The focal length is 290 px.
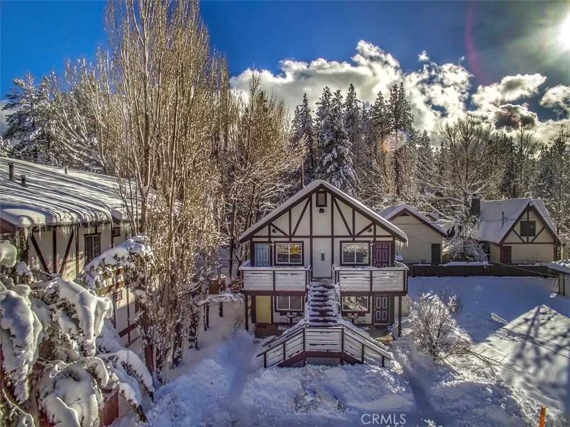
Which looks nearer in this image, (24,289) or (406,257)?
(24,289)

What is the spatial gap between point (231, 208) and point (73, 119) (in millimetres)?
11577

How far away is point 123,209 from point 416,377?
1181 centimetres

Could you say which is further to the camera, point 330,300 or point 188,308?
point 330,300

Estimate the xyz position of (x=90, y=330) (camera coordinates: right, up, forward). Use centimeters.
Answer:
(-337, -204, 506)

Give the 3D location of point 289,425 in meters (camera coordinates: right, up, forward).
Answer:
(0.12, -6.16, 8.48)

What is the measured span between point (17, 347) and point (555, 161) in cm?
4292

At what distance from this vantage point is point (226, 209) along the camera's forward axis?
57.0 feet

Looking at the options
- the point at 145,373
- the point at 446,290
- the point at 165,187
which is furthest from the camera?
the point at 446,290

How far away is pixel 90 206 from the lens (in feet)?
29.4

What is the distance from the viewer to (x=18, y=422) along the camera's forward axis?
14.2 feet

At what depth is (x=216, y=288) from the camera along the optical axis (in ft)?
55.6

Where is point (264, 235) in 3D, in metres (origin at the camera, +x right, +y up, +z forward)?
(-1.10, -1.14, 15.36)

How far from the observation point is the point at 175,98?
8.78 metres

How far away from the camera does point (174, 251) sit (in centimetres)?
886

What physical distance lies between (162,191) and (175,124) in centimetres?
203

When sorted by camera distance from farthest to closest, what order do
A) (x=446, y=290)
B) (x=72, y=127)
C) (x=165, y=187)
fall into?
(x=72, y=127) > (x=446, y=290) > (x=165, y=187)

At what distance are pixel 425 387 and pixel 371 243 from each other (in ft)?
22.1

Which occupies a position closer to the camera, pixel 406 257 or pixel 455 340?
pixel 455 340

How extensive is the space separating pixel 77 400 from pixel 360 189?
29.2m

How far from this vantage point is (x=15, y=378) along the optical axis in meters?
4.40

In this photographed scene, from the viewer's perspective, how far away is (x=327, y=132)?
29234 millimetres

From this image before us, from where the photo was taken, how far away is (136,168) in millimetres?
8344
